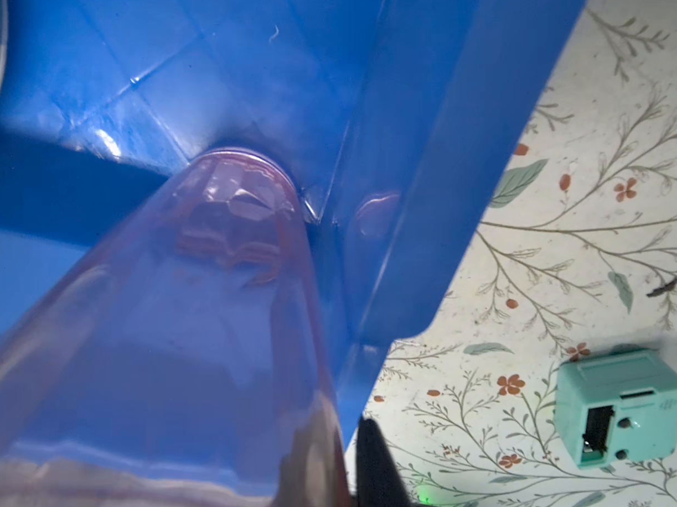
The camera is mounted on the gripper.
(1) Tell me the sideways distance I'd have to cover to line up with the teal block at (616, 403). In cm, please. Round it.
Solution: 16 centimetres right.
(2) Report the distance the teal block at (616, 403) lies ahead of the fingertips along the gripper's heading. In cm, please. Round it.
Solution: Close to 8 centimetres.
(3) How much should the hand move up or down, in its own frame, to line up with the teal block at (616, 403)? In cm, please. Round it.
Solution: Move the gripper 9 centimetres down.
